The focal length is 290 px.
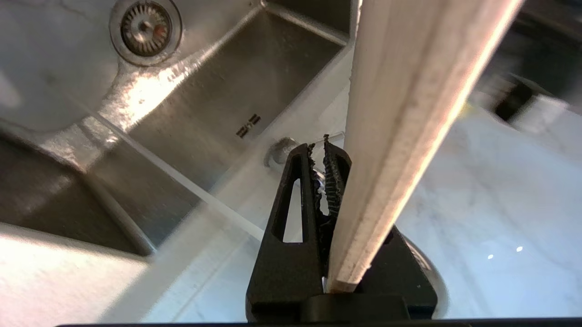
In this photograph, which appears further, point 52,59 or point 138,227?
point 138,227

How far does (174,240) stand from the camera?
438 millimetres

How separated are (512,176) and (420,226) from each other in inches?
8.41

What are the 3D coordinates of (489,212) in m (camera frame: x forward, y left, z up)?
(0.532, -0.369, -0.087)

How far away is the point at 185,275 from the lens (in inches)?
19.55

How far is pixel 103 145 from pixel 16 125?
4.75 inches

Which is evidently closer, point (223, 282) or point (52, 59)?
point (52, 59)

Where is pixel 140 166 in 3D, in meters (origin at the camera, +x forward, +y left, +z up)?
(0.474, 0.246, -0.002)

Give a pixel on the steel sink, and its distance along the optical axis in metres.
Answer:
(218,91), 0.523 metres

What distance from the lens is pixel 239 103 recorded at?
1.692 feet

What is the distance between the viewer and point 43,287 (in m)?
0.286

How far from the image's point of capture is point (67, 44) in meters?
0.364

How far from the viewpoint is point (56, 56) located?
1.181 feet

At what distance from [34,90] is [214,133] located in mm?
238

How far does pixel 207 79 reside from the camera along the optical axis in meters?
0.531

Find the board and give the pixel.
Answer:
(408, 114)

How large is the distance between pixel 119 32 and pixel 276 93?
0.253m

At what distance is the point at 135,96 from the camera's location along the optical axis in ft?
1.574

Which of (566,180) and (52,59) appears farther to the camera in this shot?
(566,180)
